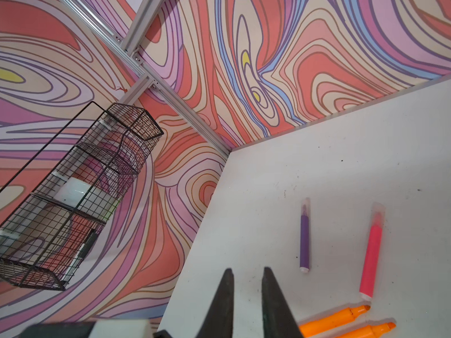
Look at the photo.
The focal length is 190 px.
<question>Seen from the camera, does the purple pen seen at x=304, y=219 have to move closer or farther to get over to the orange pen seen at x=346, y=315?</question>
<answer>closer</answer>
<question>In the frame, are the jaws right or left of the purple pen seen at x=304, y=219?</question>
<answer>left</answer>
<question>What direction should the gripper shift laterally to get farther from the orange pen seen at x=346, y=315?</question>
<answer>left</answer>
